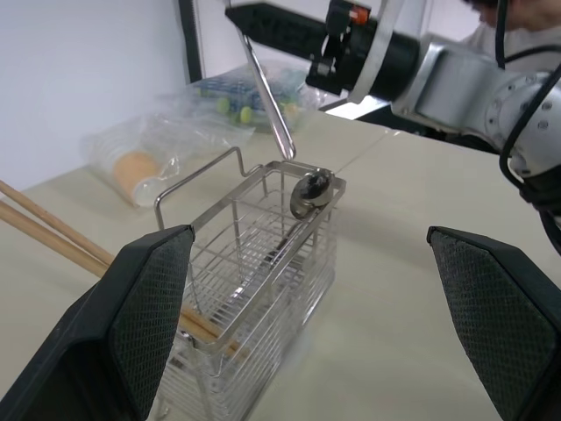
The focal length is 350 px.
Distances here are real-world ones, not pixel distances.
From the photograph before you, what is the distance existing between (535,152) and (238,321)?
0.722 feet

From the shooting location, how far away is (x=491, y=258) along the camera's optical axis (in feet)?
0.236

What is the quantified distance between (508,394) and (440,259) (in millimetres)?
38

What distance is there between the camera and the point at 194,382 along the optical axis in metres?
0.222

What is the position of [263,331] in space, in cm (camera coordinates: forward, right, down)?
(28.3, -1.4, 9.8)

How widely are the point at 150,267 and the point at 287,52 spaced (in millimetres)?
225

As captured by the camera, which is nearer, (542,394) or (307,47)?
(542,394)

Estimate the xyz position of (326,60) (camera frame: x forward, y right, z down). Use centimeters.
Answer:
(24.5, 3.2, -10.7)

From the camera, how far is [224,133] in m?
0.647

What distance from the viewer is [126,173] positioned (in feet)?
1.723

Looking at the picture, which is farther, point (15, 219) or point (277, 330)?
point (277, 330)

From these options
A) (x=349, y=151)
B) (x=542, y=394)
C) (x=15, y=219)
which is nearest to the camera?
(x=542, y=394)

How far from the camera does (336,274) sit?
40.2 centimetres

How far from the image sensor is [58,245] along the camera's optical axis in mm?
197

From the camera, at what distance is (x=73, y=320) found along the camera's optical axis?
0.059 metres

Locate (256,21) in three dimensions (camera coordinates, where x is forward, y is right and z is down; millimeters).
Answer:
(243, -17, -133)

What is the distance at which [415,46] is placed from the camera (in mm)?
239

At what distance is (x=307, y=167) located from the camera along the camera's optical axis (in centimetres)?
31.9

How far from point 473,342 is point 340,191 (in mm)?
222

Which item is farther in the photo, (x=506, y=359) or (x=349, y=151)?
(x=349, y=151)

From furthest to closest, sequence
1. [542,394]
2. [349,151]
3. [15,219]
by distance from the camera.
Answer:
[349,151] → [15,219] → [542,394]

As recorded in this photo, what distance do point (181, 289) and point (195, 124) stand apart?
596 mm

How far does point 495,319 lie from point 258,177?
271 mm
